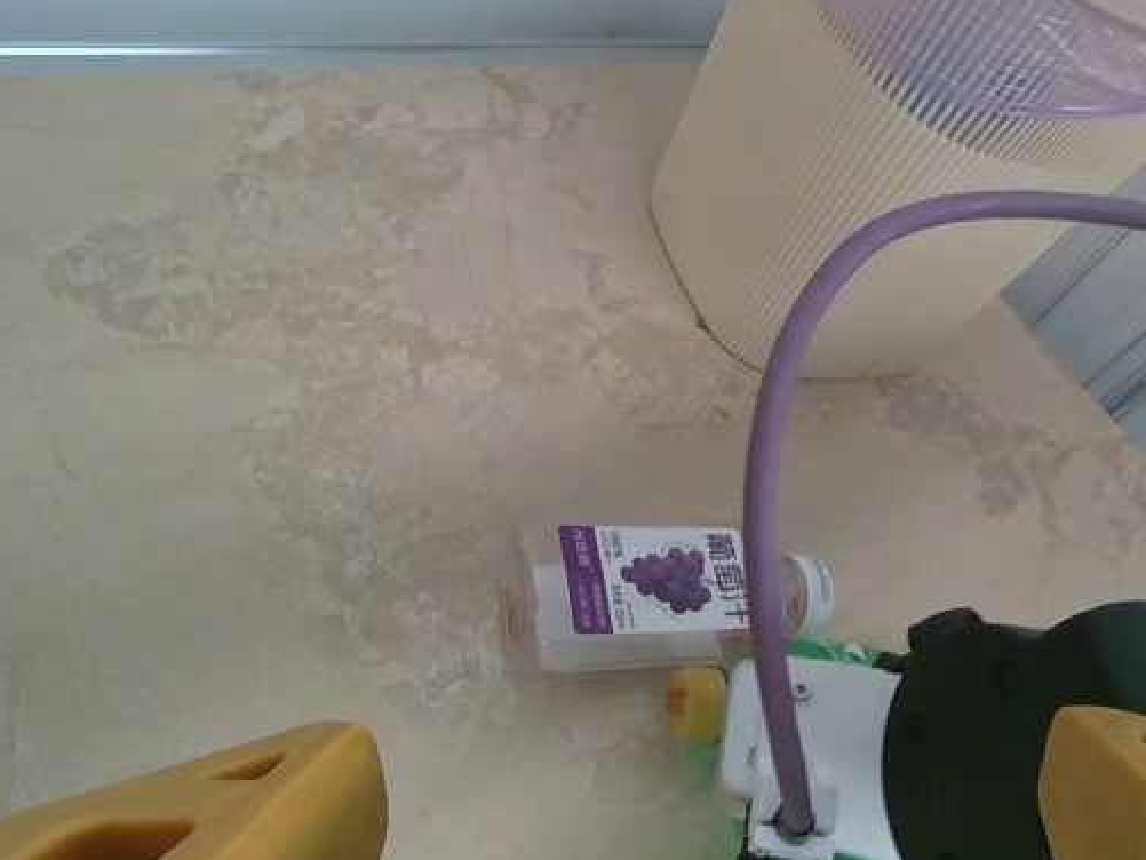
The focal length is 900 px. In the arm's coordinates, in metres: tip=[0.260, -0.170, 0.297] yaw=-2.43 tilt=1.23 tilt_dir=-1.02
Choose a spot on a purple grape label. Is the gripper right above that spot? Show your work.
Purple grape label: pixel (662, 591)
Spot straight below the gripper: below the picture
Offset right in the picture ≈ 0.088 m
Offset up in the picture ≈ 0.175 m
Picture right, in the arm's axes = (cos(yaw), sin(yaw)) = (cos(-2.43), sin(-2.43)) = (-0.757, -0.653)
Picture up, in the arm's axes = (-sin(yaw), cos(yaw)) = (0.653, -0.757)
Move = offset right * picture right + offset up * picture up = 0.088 * (-0.757, -0.653) + 0.175 * (0.653, -0.757) = (0.048, -0.190) m
Goal = tip + move = (0.260, -0.170) + (0.048, -0.190) = (0.308, -0.360) m
Length of the move = sqrt(0.048^2 + (-0.190)^2) = 0.196 m
Lined up (within 0.02 m)? 0.196 >= 0.02, so no
